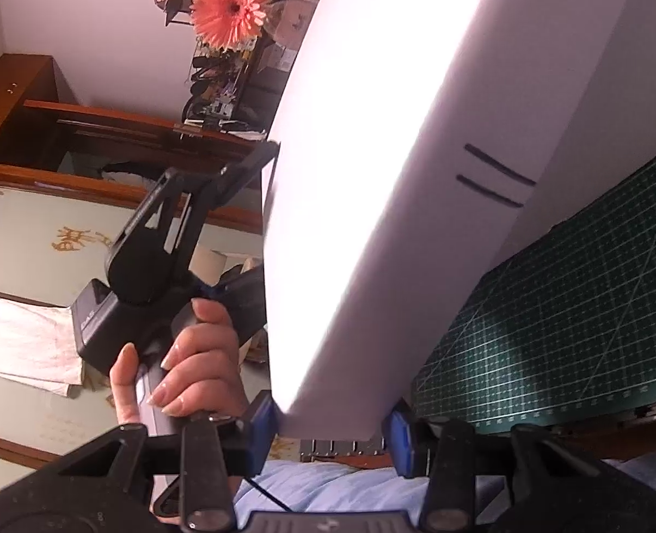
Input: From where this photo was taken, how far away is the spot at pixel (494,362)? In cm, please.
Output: about 24 centimeters
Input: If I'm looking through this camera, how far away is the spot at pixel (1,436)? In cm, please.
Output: about 120 centimeters
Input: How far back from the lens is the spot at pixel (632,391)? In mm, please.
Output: about 139 millimeters
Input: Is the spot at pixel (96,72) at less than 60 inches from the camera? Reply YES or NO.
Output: NO
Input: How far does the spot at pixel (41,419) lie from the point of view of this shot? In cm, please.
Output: about 132 centimeters
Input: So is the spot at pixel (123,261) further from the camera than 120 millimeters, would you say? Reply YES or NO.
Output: YES
